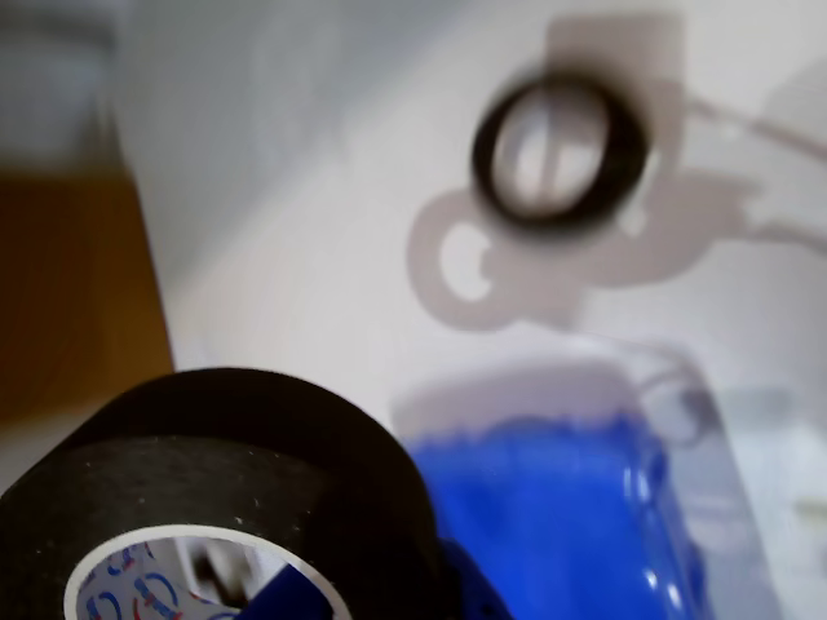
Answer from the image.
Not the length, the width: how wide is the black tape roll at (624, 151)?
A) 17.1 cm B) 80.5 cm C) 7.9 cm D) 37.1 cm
C
